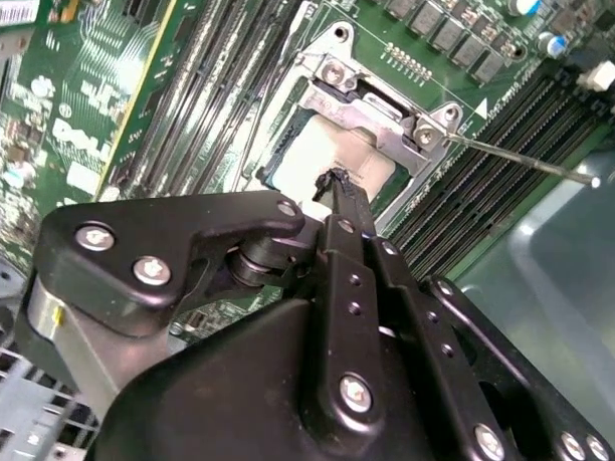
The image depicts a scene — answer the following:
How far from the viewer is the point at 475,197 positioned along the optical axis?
186mm

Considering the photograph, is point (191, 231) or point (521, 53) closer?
point (191, 231)

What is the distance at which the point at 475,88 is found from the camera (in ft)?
0.527

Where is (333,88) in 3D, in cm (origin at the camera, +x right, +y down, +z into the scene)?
(1.0, -5.7, 16.0)

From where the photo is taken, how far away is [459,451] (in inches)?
2.50

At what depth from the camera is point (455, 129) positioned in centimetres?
16.8

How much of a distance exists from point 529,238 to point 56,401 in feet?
0.912

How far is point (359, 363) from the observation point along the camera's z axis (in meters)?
0.070

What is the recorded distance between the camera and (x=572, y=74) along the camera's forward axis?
5.72 inches

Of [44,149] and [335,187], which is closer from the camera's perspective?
[335,187]

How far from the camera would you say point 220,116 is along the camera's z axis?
167mm

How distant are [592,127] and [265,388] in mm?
175

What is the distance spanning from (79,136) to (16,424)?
0.167 metres

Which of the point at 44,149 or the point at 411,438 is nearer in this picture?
the point at 411,438

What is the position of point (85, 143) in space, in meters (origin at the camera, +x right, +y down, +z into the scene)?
(-0.099, -0.039, 0.178)

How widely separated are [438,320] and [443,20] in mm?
114

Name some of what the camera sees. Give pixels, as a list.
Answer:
- thin retention lever (524, 162)

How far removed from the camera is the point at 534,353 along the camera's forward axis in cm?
15.5
